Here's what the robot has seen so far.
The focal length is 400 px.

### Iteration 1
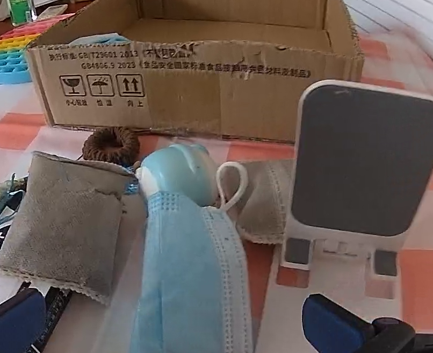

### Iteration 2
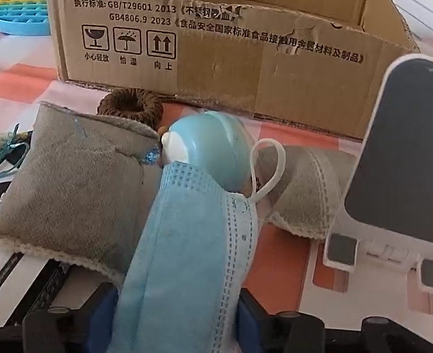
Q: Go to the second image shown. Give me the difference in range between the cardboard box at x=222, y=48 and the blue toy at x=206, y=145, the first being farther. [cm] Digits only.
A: 6.1
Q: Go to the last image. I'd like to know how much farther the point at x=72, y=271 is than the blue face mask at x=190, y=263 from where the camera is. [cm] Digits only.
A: 5.1
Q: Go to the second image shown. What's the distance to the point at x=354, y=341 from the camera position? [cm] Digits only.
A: 8.4
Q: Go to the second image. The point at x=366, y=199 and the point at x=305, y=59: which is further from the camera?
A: point at x=305, y=59
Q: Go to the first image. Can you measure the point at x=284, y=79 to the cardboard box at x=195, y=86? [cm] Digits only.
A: 6.4
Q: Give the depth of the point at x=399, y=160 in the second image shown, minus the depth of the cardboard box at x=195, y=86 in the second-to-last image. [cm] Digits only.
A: -13.9
